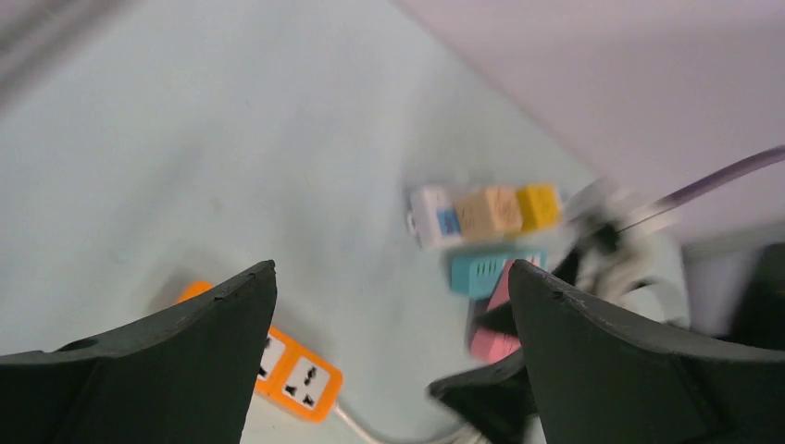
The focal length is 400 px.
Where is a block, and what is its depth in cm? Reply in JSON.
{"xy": [489, 208], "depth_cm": 47.0}
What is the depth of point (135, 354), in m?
0.07
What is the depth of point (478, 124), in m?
0.67
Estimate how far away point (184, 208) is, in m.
0.37
